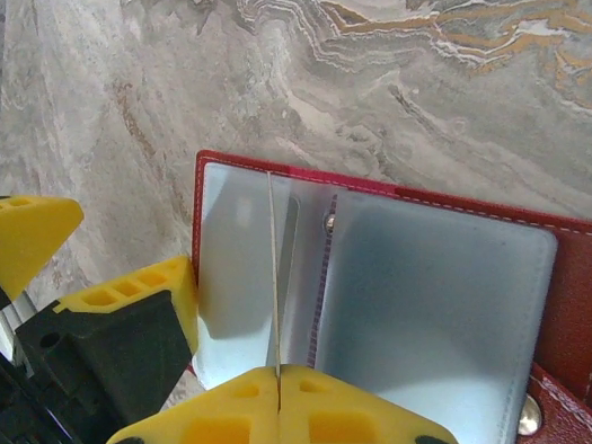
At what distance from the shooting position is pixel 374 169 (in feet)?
0.45

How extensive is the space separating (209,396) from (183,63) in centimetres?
17.7

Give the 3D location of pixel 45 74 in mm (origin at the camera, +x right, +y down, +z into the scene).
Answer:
(-214, -126, 363)

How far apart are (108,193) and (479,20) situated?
236mm

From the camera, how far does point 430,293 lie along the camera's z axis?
0.12 metres

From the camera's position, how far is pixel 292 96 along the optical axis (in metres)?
0.16

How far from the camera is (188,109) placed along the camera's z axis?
0.21 metres

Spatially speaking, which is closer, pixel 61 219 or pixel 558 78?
pixel 558 78

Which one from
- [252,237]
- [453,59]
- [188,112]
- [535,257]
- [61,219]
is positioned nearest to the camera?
[535,257]

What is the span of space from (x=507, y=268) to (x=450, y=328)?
2.1 centimetres

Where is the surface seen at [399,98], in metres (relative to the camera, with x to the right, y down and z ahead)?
(0.030, -0.036, 0.130)

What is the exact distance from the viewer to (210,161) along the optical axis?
197 millimetres

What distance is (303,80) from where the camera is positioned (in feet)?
0.51

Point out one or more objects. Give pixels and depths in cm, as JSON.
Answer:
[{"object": "credit card", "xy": [274, 277], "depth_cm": 14.8}, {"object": "shiny metal snap stud", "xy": [528, 424], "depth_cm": 10.2}, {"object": "open card holder", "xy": [574, 277], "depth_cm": 9.9}]

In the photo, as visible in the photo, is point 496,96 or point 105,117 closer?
point 496,96

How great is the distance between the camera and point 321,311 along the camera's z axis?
0.14 meters

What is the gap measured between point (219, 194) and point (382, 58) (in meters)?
0.08

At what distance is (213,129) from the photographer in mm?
195
